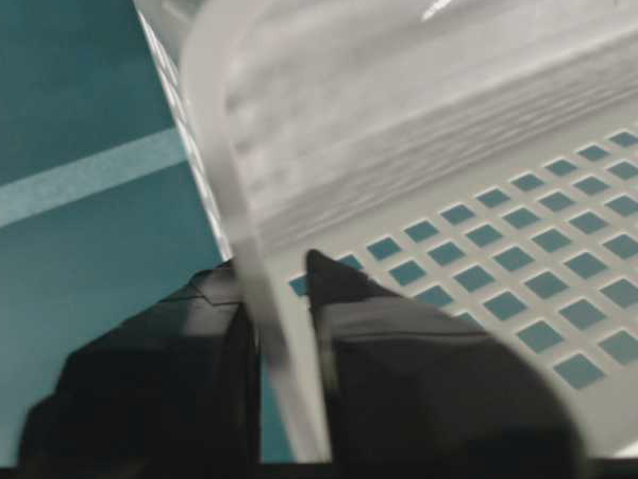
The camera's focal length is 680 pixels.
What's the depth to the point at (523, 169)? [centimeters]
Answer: Estimated at 27.0 cm.
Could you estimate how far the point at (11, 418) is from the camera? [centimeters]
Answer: About 23.1 cm.
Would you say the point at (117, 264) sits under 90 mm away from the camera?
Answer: no
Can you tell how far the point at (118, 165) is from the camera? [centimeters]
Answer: 20.8 cm, roughly.
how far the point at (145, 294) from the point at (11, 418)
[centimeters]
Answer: roughly 6.3 cm
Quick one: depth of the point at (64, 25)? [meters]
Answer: It's 0.182 m away.
